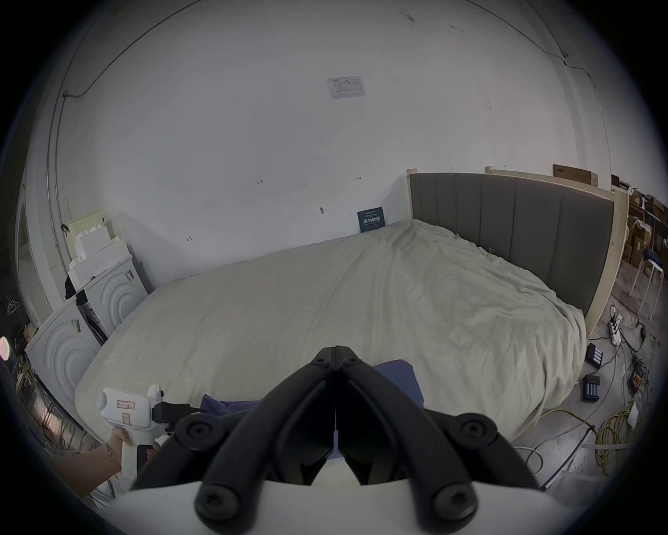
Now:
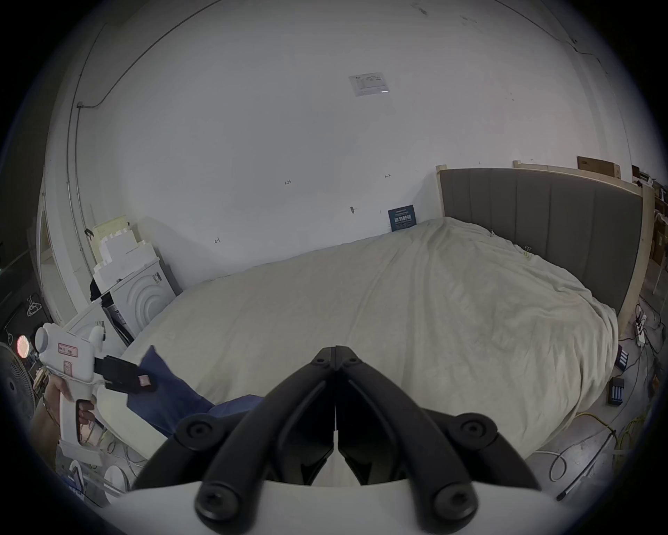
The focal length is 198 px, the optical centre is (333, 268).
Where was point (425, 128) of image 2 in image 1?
[399, 132]
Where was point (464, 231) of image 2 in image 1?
[430, 233]
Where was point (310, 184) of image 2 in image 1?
[282, 184]
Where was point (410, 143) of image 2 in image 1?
[382, 147]
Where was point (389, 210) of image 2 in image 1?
[358, 212]
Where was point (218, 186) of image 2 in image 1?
[191, 183]
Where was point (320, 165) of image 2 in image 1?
[292, 165]
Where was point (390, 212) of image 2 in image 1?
[360, 214]
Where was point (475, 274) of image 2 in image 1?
[436, 275]
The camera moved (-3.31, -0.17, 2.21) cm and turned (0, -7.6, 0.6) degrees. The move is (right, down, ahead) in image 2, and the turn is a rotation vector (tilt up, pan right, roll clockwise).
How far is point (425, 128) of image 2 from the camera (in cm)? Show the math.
Match in image 1: (399, 132)
Lens distortion: too large to triangulate
Depth: about 97.4 cm
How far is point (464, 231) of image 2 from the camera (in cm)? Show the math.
Match in image 1: (430, 233)
Lens distortion: too large to triangulate
Depth: about 74.9 cm
